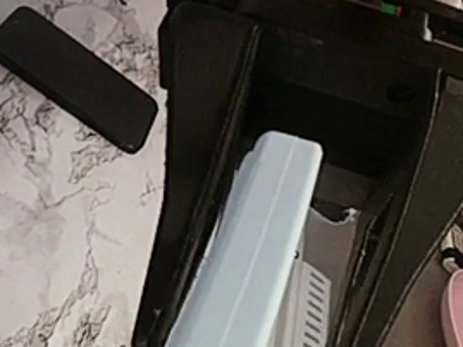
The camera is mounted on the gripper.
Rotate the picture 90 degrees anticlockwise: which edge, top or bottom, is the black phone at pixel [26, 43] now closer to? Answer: bottom
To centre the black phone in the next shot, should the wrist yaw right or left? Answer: left
